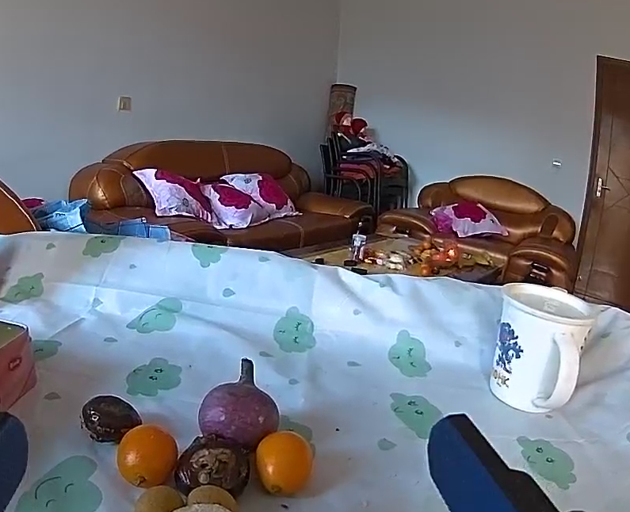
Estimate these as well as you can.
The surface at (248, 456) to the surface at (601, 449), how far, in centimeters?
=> about 29.4cm
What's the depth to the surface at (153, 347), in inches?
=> about 17.0in
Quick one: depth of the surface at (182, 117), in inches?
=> about 129.5in
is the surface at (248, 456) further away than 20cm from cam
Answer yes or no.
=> yes
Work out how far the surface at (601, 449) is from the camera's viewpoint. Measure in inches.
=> about 13.2in
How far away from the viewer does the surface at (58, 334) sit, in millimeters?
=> about 411mm
